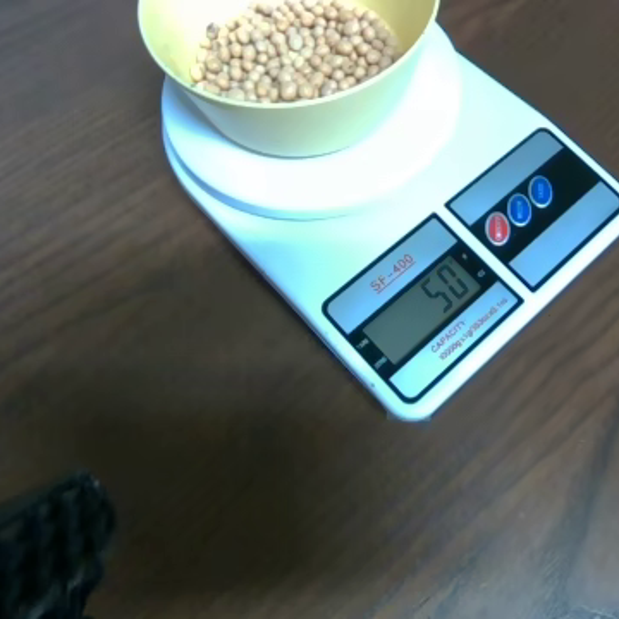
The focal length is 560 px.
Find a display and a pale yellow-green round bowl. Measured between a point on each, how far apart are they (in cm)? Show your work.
Display: at (447, 286), depth ≈ 23.6 cm
Pale yellow-green round bowl: at (301, 128), depth ≈ 21.2 cm
Offset in the image plane ≈ 8.3 cm
Depth offset = 23.6 − 21.2 = 2.4 cm
Distance = √(offset in the image plane² + depth offset²) = √(8.3² + 2.4²) = 8.6 cm
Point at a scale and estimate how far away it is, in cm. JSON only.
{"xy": [416, 234], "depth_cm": 24.3}
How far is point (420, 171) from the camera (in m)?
0.25
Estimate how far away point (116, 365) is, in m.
0.24
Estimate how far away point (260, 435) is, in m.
0.23
